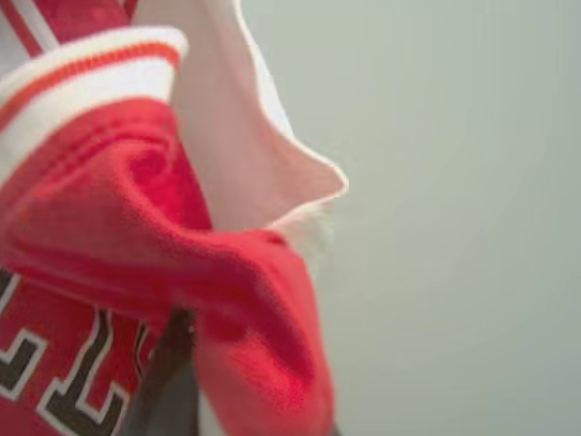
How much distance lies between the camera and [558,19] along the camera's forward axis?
0.525 m

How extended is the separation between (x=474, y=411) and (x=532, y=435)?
6.6cm

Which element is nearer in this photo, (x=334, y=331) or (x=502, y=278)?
(x=502, y=278)

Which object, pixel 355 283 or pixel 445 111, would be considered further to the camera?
pixel 355 283

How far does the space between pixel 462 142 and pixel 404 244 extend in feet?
0.441

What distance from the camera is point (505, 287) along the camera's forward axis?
58.0 cm

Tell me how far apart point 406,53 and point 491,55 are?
8.7cm

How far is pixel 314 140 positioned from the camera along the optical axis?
618mm

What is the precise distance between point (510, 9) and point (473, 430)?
19.25 inches

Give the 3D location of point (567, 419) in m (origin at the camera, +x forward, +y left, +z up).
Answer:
(0.578, -0.315, -0.232)

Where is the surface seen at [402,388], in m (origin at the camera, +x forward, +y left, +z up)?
(0.631, -0.143, -0.223)

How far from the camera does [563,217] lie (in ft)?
1.815

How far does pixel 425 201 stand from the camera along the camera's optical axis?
1.941ft

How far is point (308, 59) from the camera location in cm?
60.4

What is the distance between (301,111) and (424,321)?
305 mm

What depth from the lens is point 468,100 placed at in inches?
22.10

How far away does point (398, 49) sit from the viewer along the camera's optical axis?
1.879 feet

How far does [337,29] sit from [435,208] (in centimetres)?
24.5

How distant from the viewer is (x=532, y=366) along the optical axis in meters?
0.583

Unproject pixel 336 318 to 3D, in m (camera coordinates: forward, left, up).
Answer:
(0.644, -0.060, -0.136)

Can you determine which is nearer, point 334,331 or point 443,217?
point 443,217
